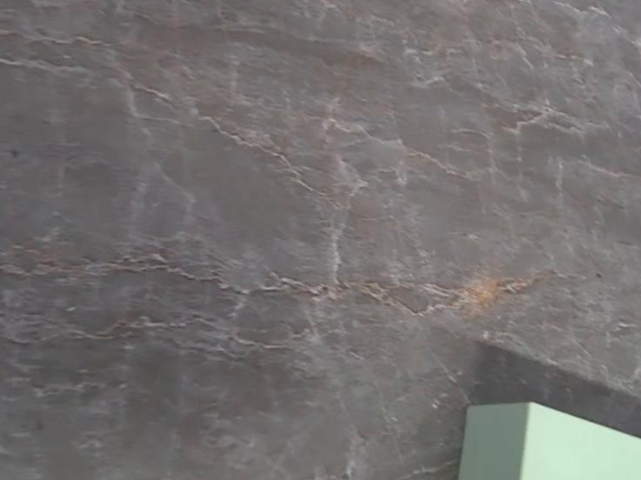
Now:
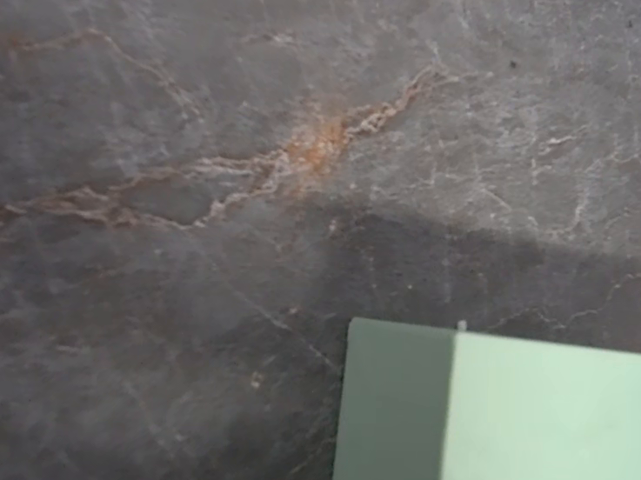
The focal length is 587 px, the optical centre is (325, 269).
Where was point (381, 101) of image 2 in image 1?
[519, 277]
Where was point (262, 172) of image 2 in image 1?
[453, 297]
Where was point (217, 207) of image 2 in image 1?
[430, 308]
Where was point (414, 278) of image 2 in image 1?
[527, 378]
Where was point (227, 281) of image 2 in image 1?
[429, 346]
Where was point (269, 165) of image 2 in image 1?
[457, 295]
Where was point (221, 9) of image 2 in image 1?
[446, 217]
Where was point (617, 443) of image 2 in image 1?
out of view
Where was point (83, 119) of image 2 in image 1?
[380, 253]
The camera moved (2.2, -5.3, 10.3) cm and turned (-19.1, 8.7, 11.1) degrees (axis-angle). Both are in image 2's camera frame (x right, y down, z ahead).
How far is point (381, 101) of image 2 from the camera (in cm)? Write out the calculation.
Match in image 1: (519, 277)
Lens distortion: small, but non-square pixels can throw off triangulation
Depth ≈ 13.0 cm
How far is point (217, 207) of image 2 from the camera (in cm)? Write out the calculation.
Match in image 1: (430, 308)
Lens distortion: small
With the camera's turn undone = (430, 308) rotated by (19.1, -8.7, -11.1) degrees = (328, 97)
Disparity in x = 328 - 217 = 111 px
Pixels from centre = 328 - 325 = 3 px
Depth = (focal length × move right - pixels from centre × move ahead) / disparity = (587 × 2.2 - 3 × 10.3) / 111 = (1291.4 - 30.9) / 111 = 1260.5 / 111 = 11.4 cm
